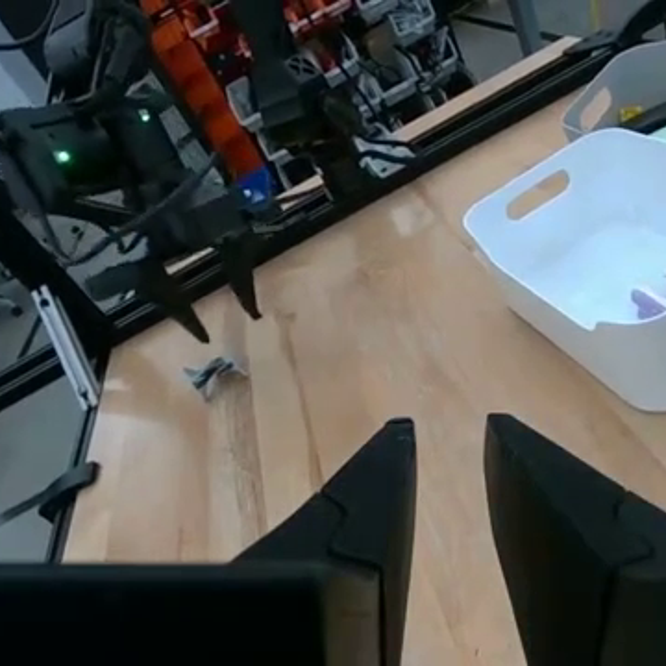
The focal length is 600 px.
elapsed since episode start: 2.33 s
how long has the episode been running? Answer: It's been running for 2.33 s.
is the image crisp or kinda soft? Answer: It's a bit soft, with fine detail looking slightly blurred.
How far must I push the gripper forward so the fingertips line up with the white bin near 665,278? Roughly is fine. Write numbers in words. Answer: three hundred eleven millimetres
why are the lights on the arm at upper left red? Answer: They're not red, the lights on that arm are green.
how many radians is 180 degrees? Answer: 180 degrees is pi radians, about 3.1416.
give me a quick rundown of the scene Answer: A light wooden work surface sits in a workshop-like space, with black gripper fingers in the foreground and another dark robot arm at the upper left. A small crumpled grayish item lies on the wood, and there's a white container with handle cutouts on the right. Orange and light-colored storage bins are visible in the background.
The white bin near 665,278 is to the right of the end effector, true? Answer: yes
